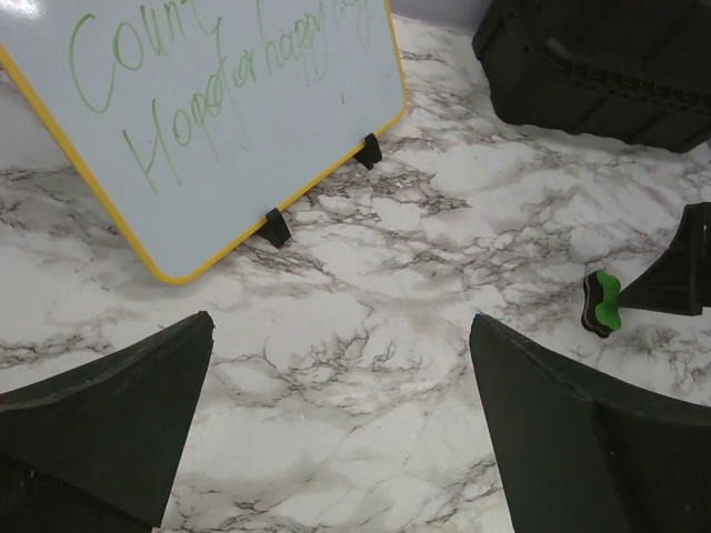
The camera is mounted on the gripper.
I'm trying to tell which is farther from the camera, pixel [580, 504] or pixel [143, 361].
Answer: pixel [143, 361]
Find the depth of pixel [618, 73]. Give it in m.
Answer: about 0.530 m
distance camera pixel [331, 101]
Give it in m.
Answer: about 0.422 m
What depth would a depth sensor at the camera report for pixel [584, 61] (m)?
Answer: about 0.507 m
